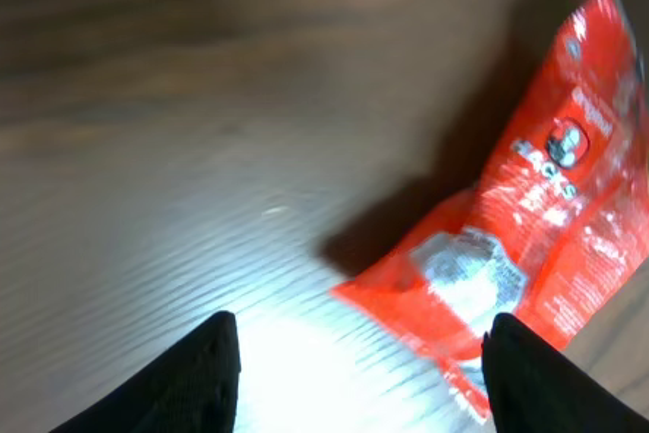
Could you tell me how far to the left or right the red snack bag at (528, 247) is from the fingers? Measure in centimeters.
6.2 centimetres right
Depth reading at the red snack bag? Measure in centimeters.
17.2 centimetres
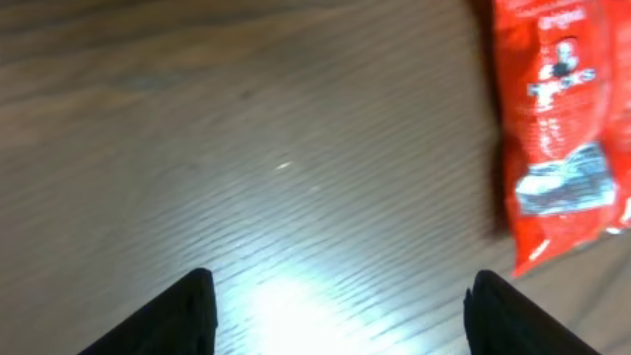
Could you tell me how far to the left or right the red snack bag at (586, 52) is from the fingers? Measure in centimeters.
10.6 centimetres right
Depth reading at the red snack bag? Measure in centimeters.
19.4 centimetres
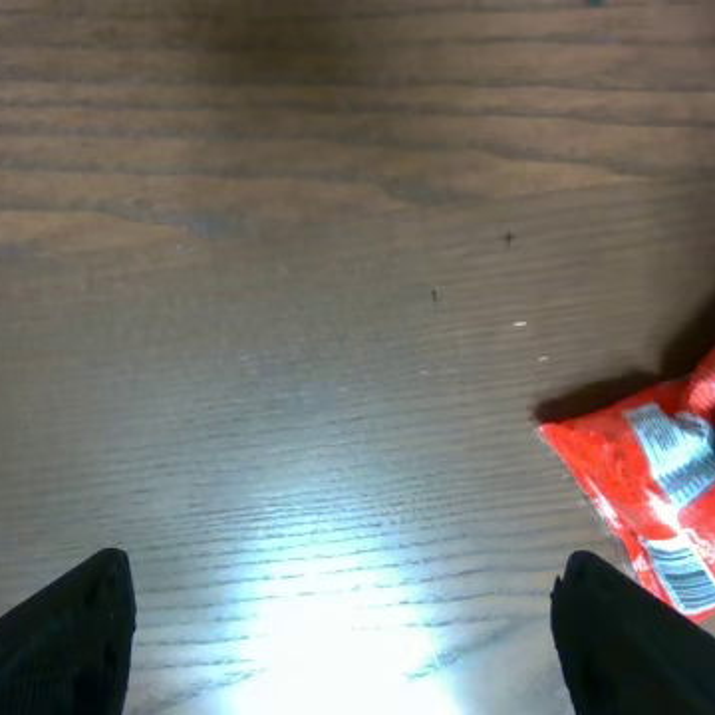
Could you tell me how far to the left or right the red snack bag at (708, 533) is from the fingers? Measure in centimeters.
14.5 centimetres right
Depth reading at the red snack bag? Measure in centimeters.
25.3 centimetres
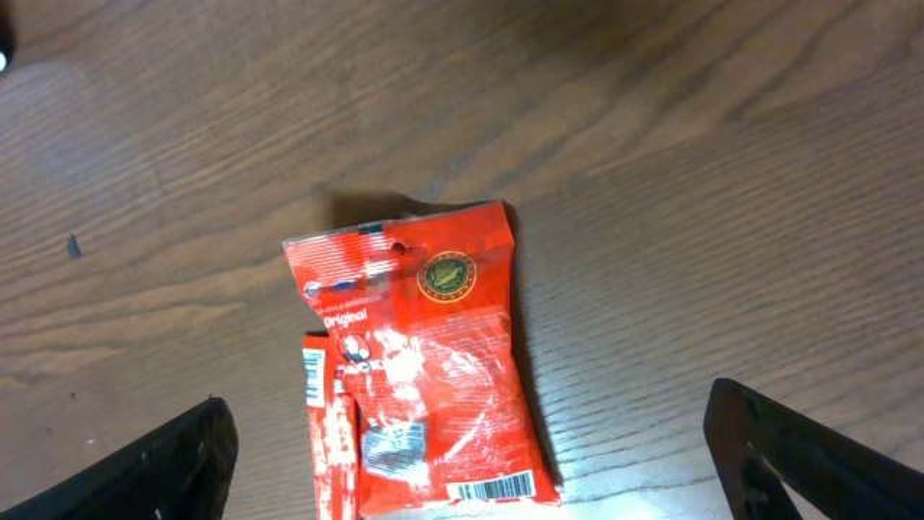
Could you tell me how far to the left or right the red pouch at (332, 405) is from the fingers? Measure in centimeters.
7.3 centimetres left
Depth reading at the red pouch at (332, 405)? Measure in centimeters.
27.0 centimetres
